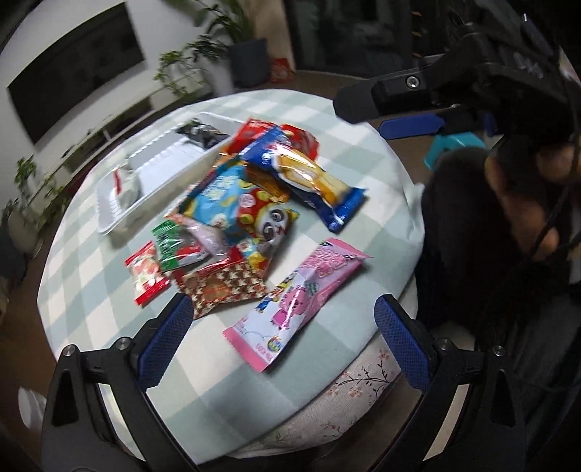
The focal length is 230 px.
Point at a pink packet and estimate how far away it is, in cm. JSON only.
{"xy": [294, 305], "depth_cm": 14.8}
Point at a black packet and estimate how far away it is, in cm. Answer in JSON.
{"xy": [203, 133], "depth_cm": 33.2}
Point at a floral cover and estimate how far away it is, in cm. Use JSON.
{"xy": [363, 378], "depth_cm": 13.3}
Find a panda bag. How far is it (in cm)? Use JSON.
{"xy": [236, 207], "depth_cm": 17.0}
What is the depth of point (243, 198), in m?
0.173
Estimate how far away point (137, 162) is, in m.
0.360
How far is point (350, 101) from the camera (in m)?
0.088
